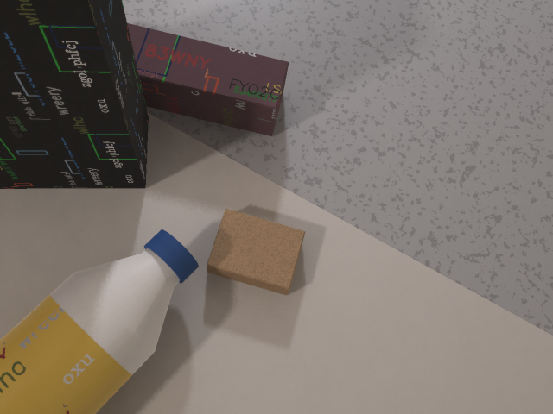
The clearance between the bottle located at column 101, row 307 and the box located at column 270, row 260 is 8 mm.
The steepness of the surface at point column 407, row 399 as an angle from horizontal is 0 degrees.
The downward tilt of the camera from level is 69 degrees.
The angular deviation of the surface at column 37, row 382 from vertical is 79 degrees.
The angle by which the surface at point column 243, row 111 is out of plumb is 0 degrees.
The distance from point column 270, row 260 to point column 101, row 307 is 104 mm.
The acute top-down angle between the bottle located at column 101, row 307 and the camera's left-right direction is 48 degrees.
